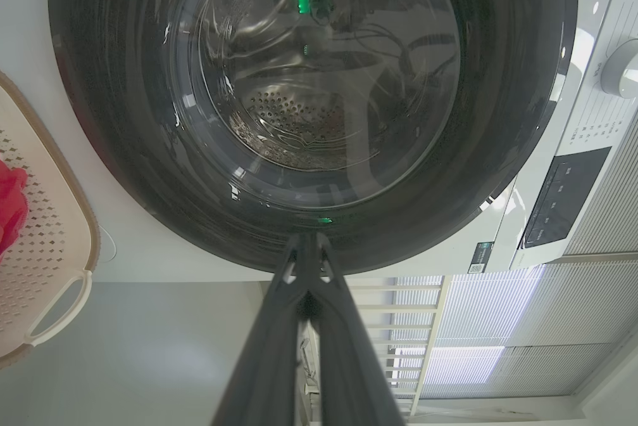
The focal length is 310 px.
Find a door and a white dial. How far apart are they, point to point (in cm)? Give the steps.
Door: pixel (110, 128), depth: about 33.9 cm
White dial: pixel (633, 68), depth: about 32.2 cm
Offset in the image plane: about 58.4 cm
Depth offset = 33.9 - 32.2 = 1.7 cm
Distance = sqrt(offset in the image plane^2 + depth offset^2) = sqrt(58.4^2 + 1.7^2) = 58.4 cm
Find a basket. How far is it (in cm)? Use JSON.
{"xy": [67, 236], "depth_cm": 43.0}
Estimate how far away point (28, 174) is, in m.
0.383
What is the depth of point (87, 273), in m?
0.420
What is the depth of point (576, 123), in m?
0.366
